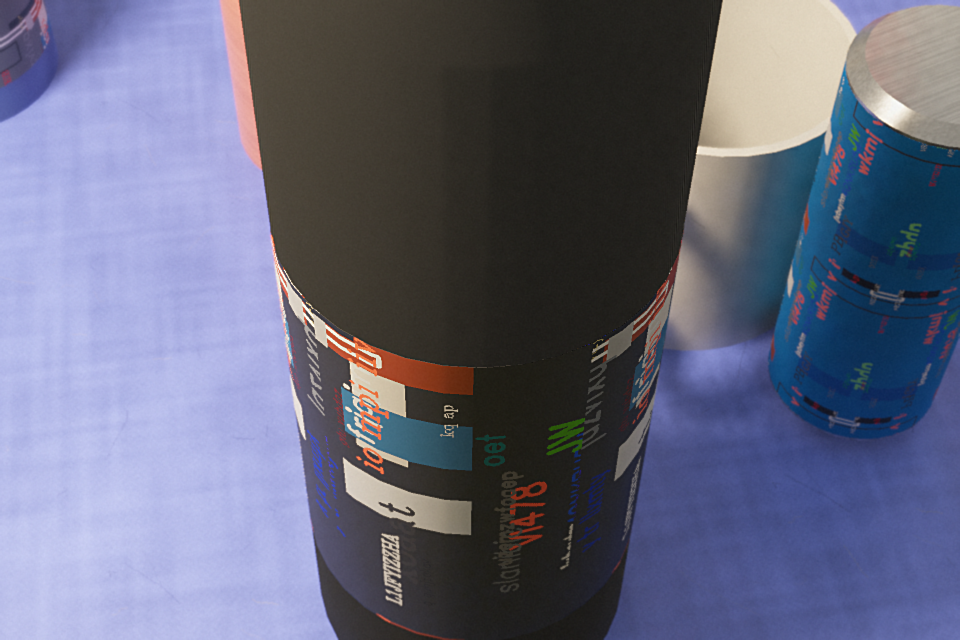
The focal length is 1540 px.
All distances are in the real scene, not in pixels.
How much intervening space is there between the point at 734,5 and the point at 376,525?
9.01 inches

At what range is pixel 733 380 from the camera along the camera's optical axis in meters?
0.491

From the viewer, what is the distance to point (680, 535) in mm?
455

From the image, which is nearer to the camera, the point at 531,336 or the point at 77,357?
the point at 531,336

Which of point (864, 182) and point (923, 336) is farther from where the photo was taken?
point (923, 336)

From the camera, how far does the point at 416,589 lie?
1.220 ft

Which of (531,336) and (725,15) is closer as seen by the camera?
(531,336)

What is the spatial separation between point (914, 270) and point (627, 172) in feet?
0.551

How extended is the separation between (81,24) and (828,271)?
1.044ft

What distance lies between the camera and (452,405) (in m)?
0.309

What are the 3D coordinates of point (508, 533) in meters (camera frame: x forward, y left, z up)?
(0.349, -0.006, -0.048)

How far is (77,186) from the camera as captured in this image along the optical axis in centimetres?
54.1

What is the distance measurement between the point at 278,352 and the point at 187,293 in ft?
0.133

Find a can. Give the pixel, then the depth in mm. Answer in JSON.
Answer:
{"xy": [879, 237], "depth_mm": 405}

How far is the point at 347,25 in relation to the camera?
9.49 inches

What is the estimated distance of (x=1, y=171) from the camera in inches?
21.46

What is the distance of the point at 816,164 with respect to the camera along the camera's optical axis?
1.465 feet

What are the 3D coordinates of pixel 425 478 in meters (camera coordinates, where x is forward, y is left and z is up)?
(0.332, 0.012, -0.034)
